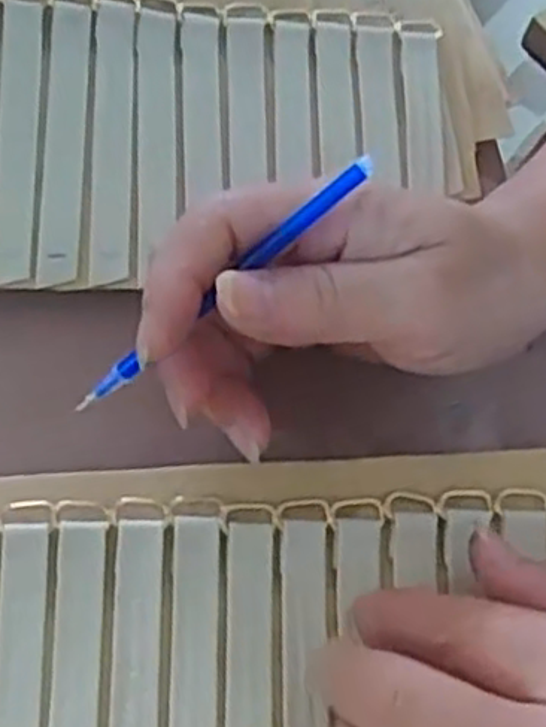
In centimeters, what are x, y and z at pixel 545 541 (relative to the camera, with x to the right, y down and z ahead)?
(8.2, 5.3, 29.7)

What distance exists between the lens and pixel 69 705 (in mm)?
271

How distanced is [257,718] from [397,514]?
0.230 ft

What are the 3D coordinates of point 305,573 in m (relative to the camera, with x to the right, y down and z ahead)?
(0.009, 0.061, 0.289)

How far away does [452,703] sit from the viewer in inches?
8.95

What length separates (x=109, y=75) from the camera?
12.82 inches

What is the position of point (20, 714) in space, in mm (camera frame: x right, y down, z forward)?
(-69, 94, 269)

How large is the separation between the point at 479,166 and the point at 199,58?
0.110 meters

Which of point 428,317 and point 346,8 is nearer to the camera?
point 428,317

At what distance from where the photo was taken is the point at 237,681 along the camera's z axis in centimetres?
27.8

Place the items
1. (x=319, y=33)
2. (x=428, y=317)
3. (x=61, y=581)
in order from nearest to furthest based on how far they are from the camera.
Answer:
(x=428, y=317) < (x=61, y=581) < (x=319, y=33)

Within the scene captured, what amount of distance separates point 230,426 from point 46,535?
0.062 m

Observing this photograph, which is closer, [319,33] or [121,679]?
[121,679]

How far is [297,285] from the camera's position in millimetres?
247

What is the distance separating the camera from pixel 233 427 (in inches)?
11.04

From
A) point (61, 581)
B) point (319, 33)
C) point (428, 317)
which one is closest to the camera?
point (428, 317)

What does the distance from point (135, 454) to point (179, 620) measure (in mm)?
51

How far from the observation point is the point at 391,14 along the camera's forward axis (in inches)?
13.86

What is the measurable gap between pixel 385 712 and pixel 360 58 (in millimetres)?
225

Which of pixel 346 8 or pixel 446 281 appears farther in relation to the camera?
pixel 346 8

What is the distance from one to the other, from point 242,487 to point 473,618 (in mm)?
78

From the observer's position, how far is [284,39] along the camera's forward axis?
0.344 m

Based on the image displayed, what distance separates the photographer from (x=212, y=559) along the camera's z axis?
0.285 m
